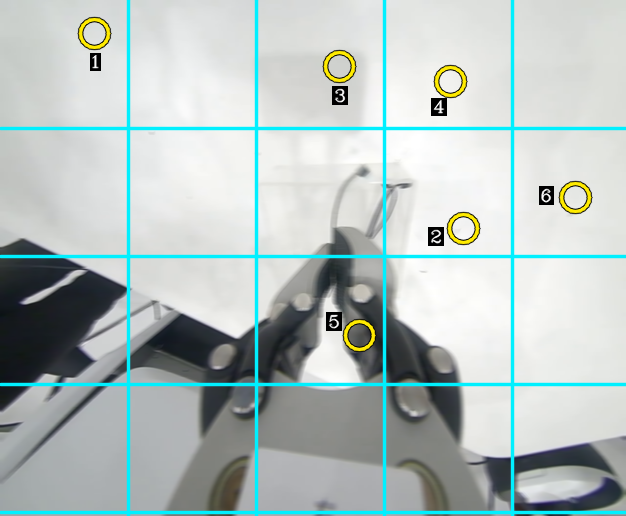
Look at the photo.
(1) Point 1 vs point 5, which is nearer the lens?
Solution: point 5
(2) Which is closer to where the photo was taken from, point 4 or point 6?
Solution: point 4
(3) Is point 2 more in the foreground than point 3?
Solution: no
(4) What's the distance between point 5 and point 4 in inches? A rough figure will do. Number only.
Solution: 6
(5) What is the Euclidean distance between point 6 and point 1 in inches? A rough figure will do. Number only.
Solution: 13
